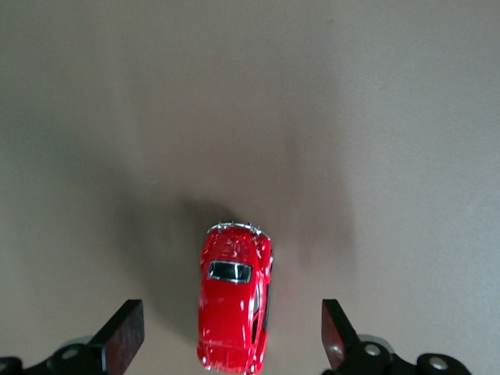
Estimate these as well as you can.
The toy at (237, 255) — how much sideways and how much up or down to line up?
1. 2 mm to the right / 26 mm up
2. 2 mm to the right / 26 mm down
1
